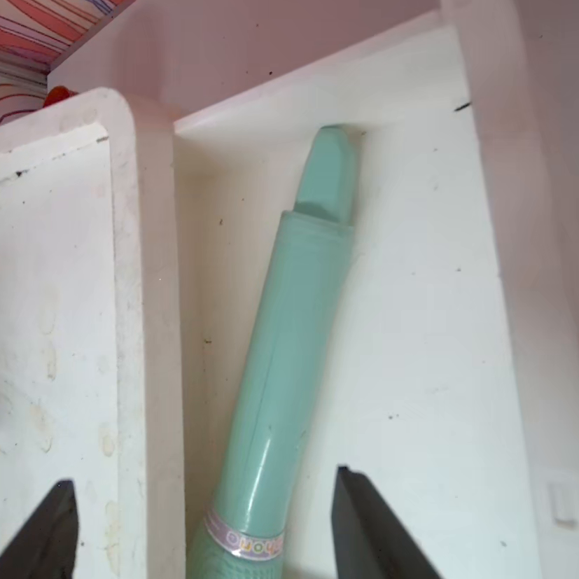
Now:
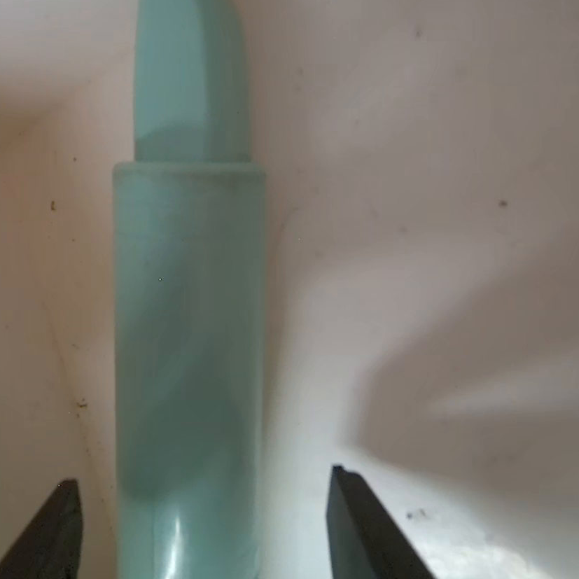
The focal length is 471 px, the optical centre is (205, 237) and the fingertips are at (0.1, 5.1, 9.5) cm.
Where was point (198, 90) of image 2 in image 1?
[334, 188]
